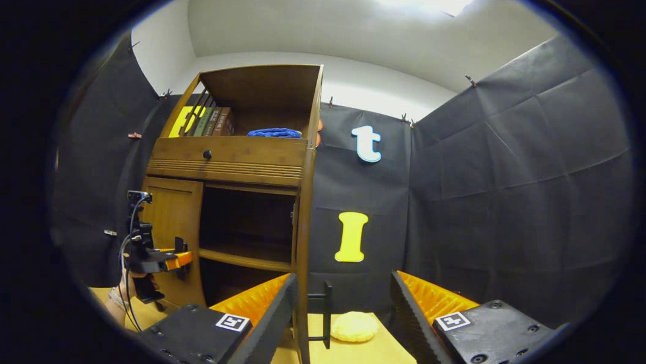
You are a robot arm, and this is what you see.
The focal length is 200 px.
**From where the camera stands, is point x=310, y=50 or point x=207, y=75 closer?**
point x=207, y=75

**From where this photo was taken, how far away is point x=271, y=157?**
50.4cm

**Find the real distance, not the image one, between point x=262, y=72 and point x=310, y=50.**
152.7cm

**Estimate the distance between the camera and point x=181, y=233.**
43.2cm

**What depth does the camera see point x=467, y=217 at?**
66.2cm

**Could you tell me how far apart point x=467, y=217 and point x=207, y=75 really are?**
140.5cm

